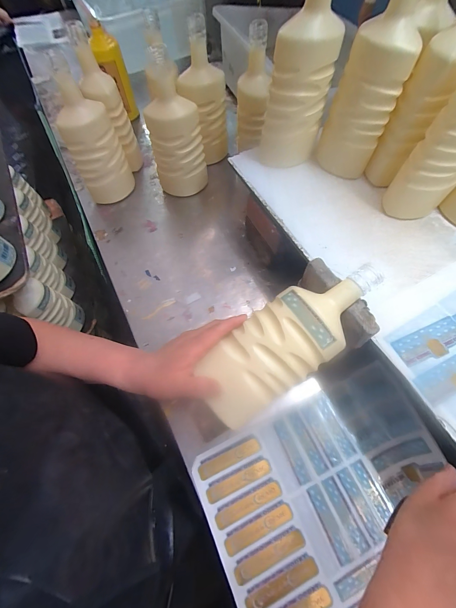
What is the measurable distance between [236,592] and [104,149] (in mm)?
708

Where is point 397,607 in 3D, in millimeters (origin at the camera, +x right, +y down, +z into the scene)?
(130, 232, 197)

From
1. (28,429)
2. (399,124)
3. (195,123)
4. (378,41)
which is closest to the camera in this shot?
(28,429)

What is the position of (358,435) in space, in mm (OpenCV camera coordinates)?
(192, 192, 377)

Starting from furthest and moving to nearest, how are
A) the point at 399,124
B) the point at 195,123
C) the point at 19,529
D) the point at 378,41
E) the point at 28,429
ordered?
the point at 195,123 → the point at 399,124 → the point at 378,41 → the point at 28,429 → the point at 19,529

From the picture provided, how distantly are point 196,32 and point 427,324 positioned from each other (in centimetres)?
58.1

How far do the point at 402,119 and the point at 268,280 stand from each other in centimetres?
30.7

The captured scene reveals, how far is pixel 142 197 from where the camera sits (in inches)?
23.49

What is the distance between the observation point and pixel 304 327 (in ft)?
0.954

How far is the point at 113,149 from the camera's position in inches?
20.06

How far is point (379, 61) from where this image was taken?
319mm

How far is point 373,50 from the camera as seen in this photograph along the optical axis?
1.034 ft

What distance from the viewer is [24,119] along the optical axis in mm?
991

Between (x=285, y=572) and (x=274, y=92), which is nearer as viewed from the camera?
(x=285, y=572)

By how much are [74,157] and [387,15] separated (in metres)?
0.510

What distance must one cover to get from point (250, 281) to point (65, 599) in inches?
17.30

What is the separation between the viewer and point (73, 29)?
0.419 m

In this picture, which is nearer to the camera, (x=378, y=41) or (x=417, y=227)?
(x=378, y=41)

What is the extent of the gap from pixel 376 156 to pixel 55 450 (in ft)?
1.900

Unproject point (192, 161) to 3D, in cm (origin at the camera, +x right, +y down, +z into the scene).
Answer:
(-7.4, -29.5, 53.2)

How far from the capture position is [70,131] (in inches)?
17.52

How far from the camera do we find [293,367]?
0.953ft

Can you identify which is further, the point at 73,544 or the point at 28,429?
the point at 28,429
